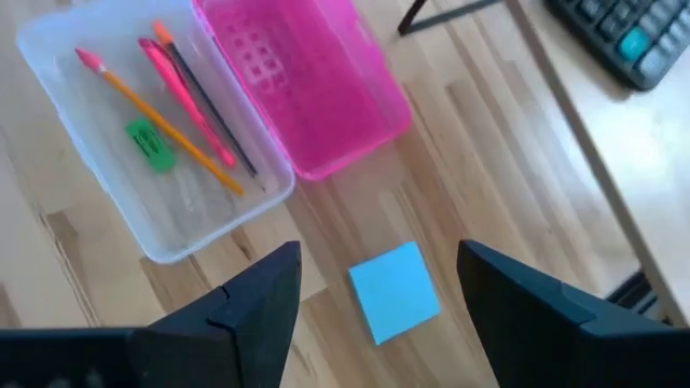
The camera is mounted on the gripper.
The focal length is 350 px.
**Question:** For a two-finger grasp, how wide is the blue square?
(A) 14 centimeters (B) 8 centimeters
**Answer:** (B)

**Question:** What depth would a depth sensor at the camera report for the blue square?
(A) 35 centimeters (B) 17 centimeters
**Answer:** (A)

